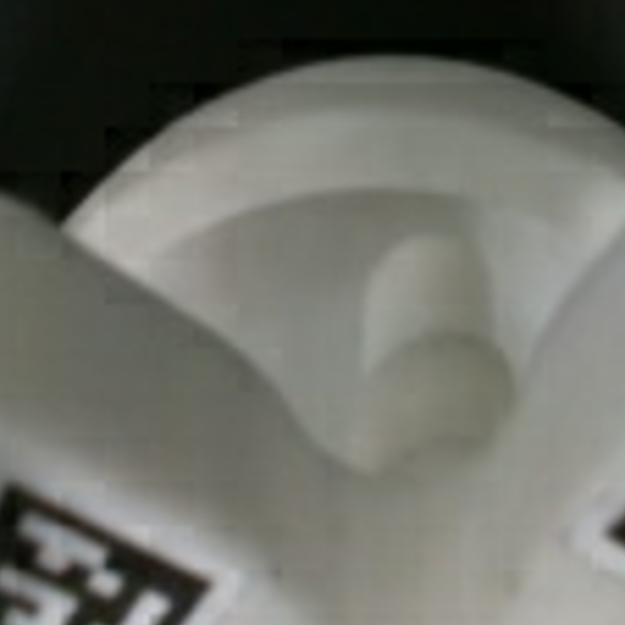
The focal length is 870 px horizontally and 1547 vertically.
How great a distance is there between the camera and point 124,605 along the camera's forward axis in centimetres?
8.9

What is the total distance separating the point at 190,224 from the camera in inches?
4.97

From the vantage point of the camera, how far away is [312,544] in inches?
3.59

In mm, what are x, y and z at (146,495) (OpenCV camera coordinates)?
(-15, 9, 80)

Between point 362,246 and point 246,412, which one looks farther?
point 362,246

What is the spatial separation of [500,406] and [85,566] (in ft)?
0.177

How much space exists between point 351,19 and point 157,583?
0.214 feet

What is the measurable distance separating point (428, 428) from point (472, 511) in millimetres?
20

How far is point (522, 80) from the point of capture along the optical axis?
0.131 metres

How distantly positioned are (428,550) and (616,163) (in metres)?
0.045

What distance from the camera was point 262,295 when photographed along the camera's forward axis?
137 mm

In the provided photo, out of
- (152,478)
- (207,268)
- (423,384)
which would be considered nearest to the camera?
(152,478)

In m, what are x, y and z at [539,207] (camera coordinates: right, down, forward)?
(0.030, -0.008, 0.115)

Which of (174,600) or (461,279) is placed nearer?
(174,600)

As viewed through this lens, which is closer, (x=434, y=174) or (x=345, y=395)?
(x=434, y=174)

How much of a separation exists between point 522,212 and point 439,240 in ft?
0.037

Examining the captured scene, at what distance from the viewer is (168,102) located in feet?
0.463

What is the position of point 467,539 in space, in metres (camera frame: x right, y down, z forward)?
(0.016, 0.014, 0.091)

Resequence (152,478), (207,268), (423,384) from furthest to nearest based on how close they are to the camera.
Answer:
1. (207,268)
2. (423,384)
3. (152,478)

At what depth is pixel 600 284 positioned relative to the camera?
0.076 metres

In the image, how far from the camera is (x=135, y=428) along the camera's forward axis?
0.080 metres

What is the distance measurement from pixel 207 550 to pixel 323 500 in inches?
0.59

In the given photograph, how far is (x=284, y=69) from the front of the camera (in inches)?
5.39
